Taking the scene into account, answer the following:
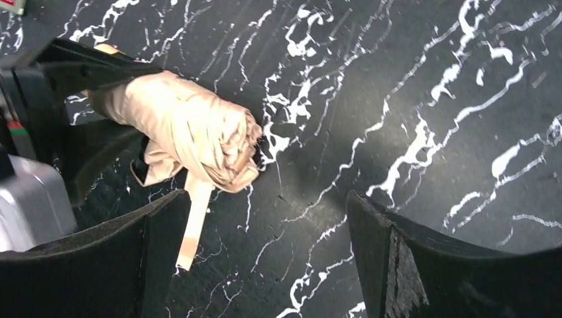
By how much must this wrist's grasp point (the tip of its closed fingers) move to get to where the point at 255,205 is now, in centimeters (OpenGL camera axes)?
(-1.6, -2.2, -11.6)

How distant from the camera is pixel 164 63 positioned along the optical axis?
28.4cm

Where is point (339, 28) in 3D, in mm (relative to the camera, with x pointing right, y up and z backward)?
(48, 110, -235)

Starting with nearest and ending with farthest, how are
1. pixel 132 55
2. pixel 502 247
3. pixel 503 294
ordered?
pixel 503 294 → pixel 502 247 → pixel 132 55

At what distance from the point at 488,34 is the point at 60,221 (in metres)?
0.294

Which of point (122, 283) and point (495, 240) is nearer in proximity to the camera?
point (122, 283)

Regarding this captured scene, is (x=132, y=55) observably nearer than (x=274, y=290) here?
No

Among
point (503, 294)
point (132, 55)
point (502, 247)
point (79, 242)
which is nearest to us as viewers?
point (503, 294)

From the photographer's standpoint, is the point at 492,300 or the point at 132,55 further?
the point at 132,55

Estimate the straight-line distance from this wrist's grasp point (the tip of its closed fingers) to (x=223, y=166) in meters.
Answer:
0.080

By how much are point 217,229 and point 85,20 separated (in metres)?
0.268

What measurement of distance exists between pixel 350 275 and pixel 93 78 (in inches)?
9.79

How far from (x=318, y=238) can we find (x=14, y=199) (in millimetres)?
201

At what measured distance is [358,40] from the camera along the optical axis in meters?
0.232

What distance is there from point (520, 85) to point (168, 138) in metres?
0.263

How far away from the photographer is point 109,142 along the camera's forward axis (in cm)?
22.6

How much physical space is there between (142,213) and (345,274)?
19.1 centimetres

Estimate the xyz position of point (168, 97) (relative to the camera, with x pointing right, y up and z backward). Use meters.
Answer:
(-0.086, 0.049, -0.217)

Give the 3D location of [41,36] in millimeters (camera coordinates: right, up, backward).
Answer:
(-278, 146, -329)

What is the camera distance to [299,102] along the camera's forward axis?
248mm

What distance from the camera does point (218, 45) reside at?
0.874 ft

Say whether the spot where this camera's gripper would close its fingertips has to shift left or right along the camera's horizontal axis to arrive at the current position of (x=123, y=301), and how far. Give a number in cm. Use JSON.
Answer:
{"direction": "left", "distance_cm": 4.0}

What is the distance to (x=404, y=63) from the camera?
223 mm

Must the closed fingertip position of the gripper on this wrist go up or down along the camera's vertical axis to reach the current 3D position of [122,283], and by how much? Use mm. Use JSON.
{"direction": "down", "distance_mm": 19}

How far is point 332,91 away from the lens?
240 mm

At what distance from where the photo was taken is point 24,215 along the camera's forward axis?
4.85 inches

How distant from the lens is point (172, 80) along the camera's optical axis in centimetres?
22.6
